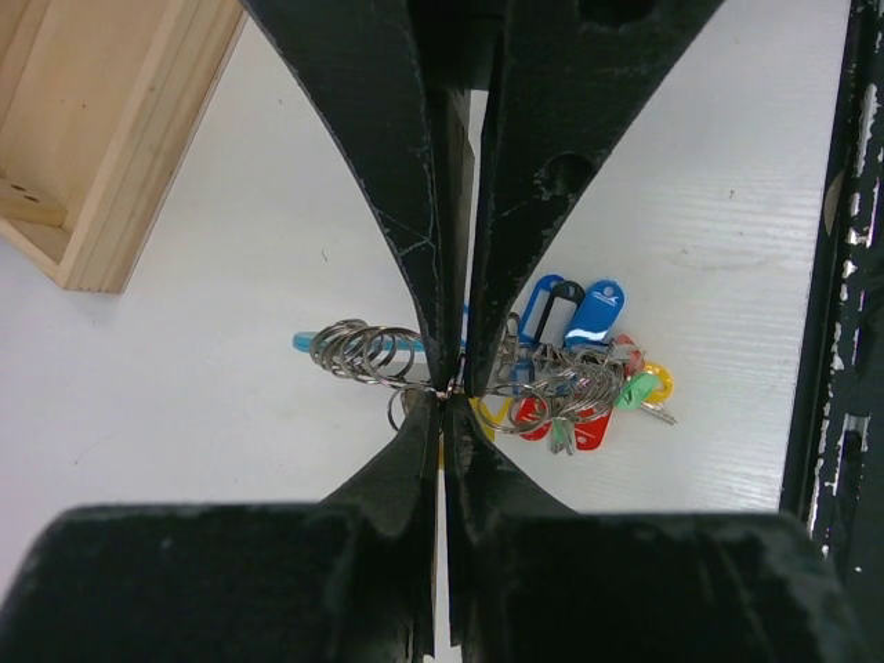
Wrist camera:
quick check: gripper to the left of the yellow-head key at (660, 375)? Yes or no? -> Yes
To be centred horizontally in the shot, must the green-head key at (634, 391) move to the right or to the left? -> Left
